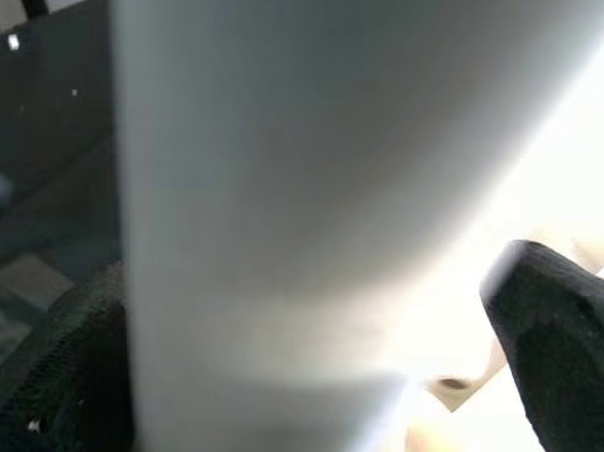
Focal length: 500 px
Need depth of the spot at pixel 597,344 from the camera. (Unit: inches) about 2.7 inches
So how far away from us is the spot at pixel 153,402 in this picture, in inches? about 2.9 inches
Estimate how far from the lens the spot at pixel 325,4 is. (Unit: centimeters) about 5.0 centimeters
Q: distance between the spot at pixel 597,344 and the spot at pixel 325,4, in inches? about 2.3 inches
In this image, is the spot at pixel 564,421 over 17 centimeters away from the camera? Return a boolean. false
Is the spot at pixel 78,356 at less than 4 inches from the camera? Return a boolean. true
